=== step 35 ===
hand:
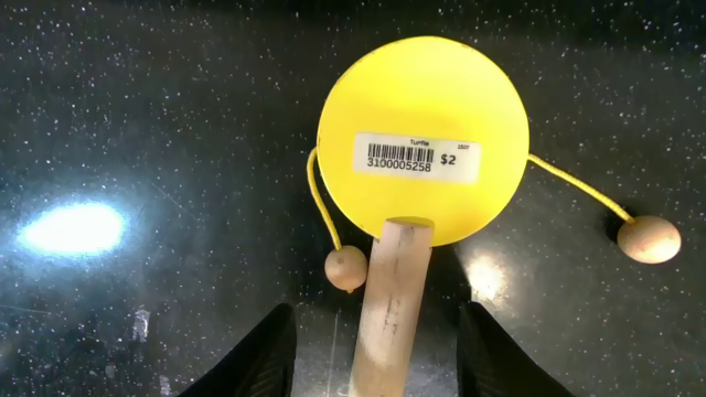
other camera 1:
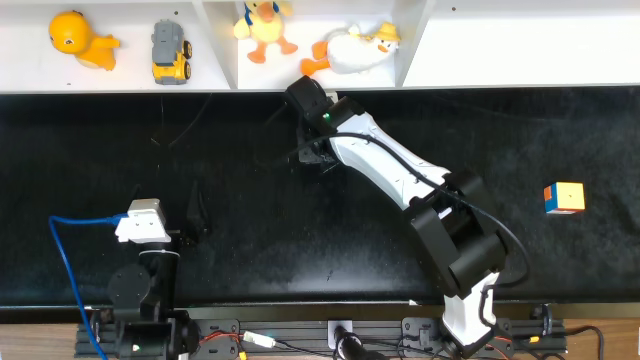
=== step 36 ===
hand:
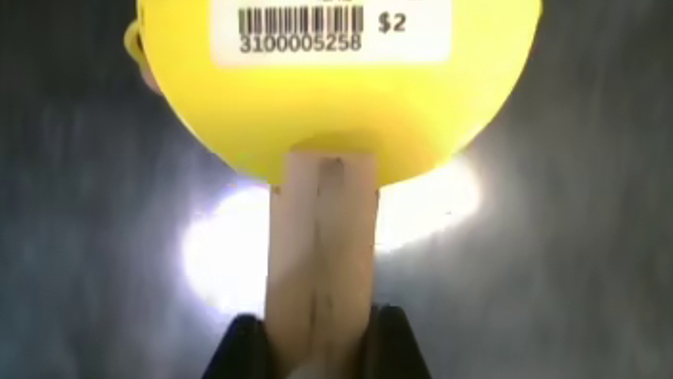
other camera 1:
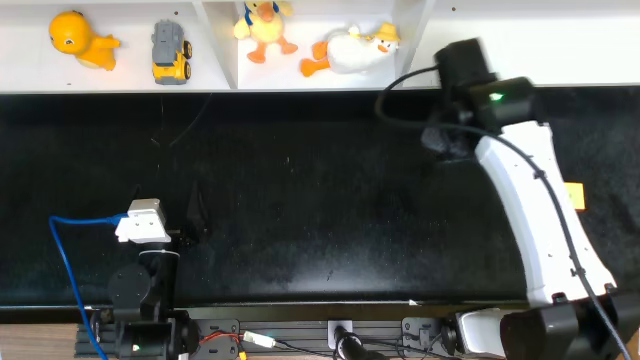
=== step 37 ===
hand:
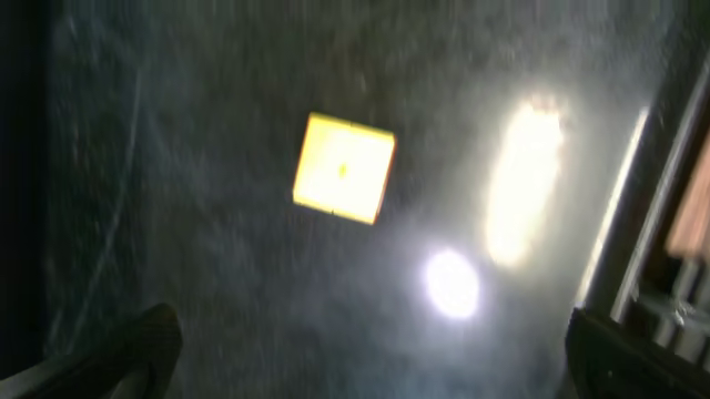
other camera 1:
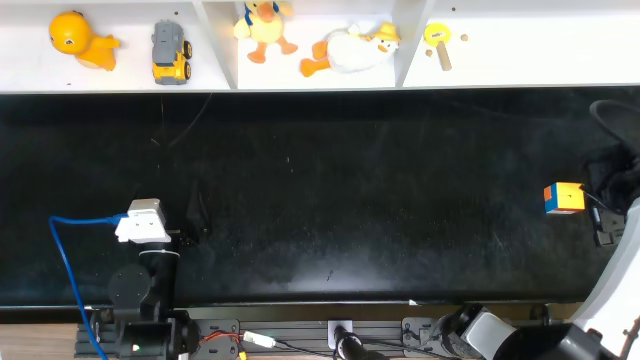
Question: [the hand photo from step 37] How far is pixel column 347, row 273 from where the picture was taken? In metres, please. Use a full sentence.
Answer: The depth of pixel column 347, row 273 is 0.274 m.

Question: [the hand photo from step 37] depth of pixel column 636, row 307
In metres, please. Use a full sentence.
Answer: The estimated depth of pixel column 636, row 307 from the camera is 0.239 m.

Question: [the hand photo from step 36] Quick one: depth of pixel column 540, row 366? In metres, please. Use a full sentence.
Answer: The camera's distance to pixel column 540, row 366 comes out to 0.294 m.

